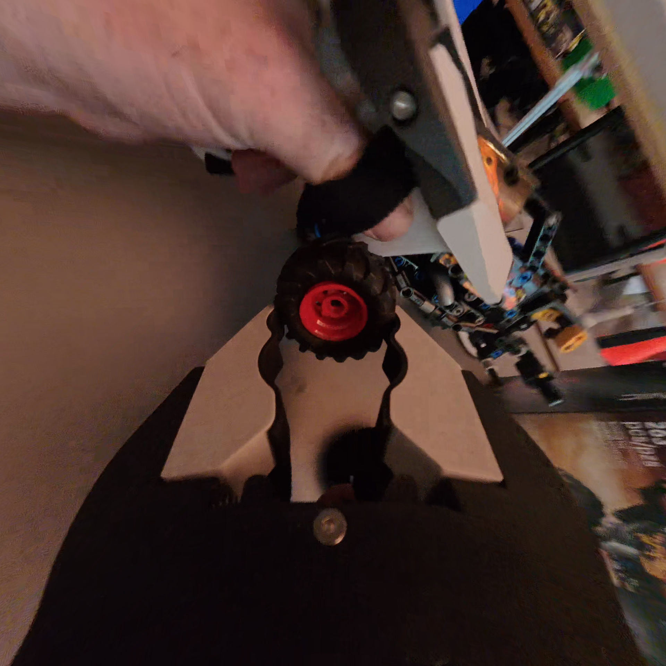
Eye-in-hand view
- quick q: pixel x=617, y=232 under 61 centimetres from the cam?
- no
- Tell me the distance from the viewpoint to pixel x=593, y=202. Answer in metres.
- 1.036 metres
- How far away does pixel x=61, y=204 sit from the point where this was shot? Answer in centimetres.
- 13.6 centimetres
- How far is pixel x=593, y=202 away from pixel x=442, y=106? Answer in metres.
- 1.411 metres
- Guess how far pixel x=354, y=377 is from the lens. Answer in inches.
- 7.7 inches
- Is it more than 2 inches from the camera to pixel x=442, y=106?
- yes
